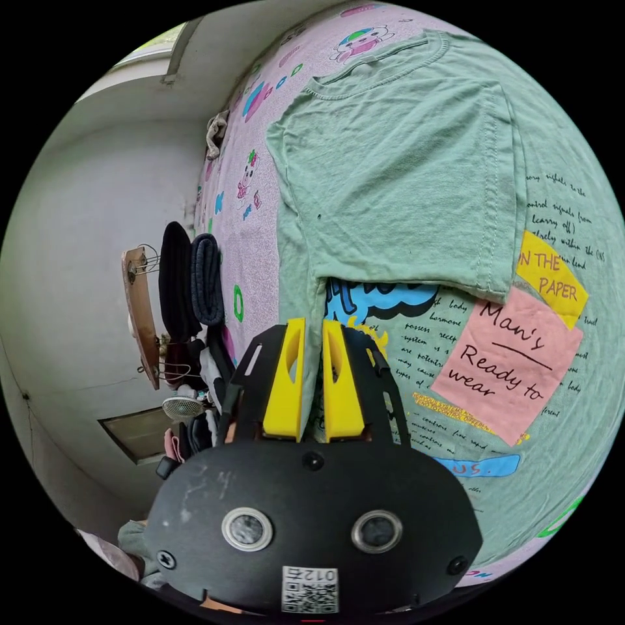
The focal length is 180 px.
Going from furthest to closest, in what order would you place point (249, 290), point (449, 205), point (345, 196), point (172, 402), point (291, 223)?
point (172, 402), point (249, 290), point (291, 223), point (345, 196), point (449, 205)

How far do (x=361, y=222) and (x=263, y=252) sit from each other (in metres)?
0.287

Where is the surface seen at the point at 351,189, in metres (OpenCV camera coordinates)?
(0.053, -0.167, 0.197)

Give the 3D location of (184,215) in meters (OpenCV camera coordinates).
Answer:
(-1.346, -1.134, 1.519)

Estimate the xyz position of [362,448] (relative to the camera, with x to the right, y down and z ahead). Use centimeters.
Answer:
(1.7, 4.0, 4.8)

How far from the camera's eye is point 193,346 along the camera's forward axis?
123.8 centimetres

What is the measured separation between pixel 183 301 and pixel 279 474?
86.3 cm

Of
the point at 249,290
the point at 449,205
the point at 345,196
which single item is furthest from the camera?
the point at 249,290

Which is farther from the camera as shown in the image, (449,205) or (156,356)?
(156,356)

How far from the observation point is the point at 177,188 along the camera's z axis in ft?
4.384

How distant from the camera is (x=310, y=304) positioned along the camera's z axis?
0.281 metres

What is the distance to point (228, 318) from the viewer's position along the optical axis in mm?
769

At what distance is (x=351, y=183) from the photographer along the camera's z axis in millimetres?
194

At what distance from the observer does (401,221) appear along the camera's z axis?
0.165 m

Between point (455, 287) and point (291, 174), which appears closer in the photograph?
point (455, 287)

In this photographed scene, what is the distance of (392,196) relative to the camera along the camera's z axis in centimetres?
16.5

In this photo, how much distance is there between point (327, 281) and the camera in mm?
265

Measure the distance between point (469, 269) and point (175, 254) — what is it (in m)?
0.902

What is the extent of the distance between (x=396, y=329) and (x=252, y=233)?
0.446 meters

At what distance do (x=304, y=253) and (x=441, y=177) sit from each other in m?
0.212

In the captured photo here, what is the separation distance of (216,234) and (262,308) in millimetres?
667

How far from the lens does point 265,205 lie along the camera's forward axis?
395mm

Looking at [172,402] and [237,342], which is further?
[172,402]
